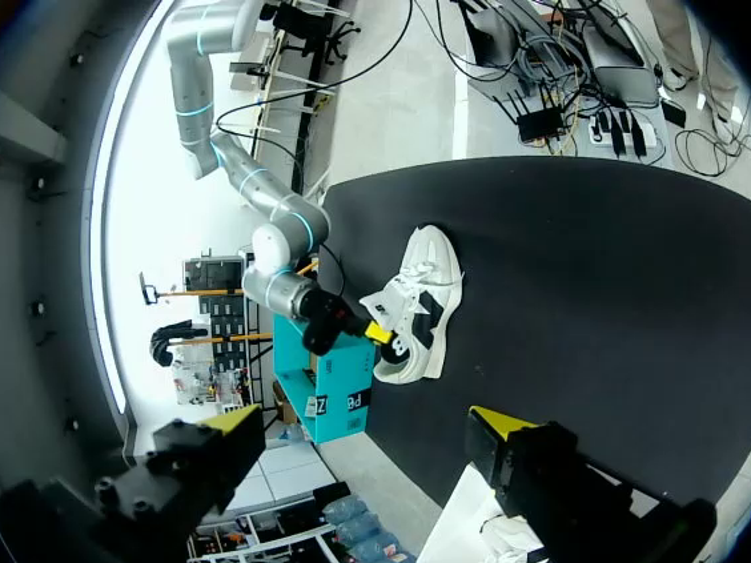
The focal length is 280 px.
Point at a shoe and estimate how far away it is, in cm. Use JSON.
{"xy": [416, 305], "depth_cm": 46.0}
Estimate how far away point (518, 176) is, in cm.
33.6
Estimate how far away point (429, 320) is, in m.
0.466
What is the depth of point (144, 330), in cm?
264.0
